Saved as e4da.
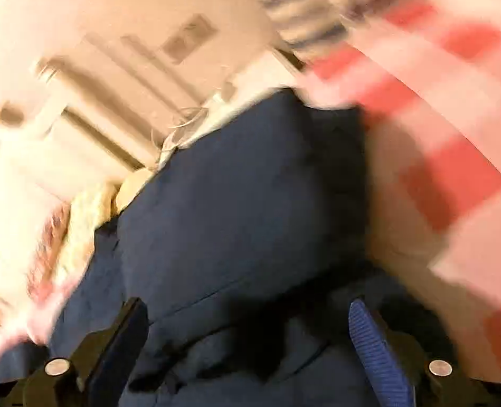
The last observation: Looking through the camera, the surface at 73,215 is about 101.7 centimeters away.
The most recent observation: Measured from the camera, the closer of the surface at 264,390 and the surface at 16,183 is the surface at 264,390.
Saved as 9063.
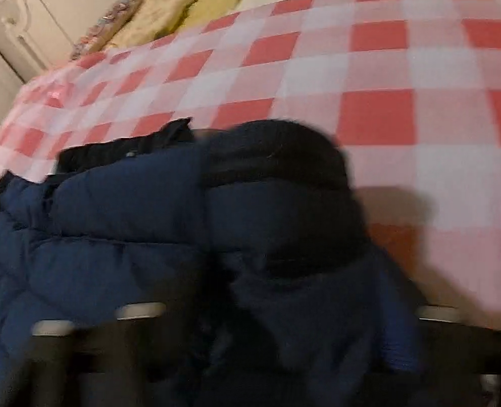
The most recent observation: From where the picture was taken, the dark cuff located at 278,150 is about 11.7 centimeters away.
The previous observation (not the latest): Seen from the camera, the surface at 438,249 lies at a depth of 13.7 centimeters.
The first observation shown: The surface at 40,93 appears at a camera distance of 92.2 centimeters.
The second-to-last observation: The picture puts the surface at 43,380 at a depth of 6.1 centimeters.
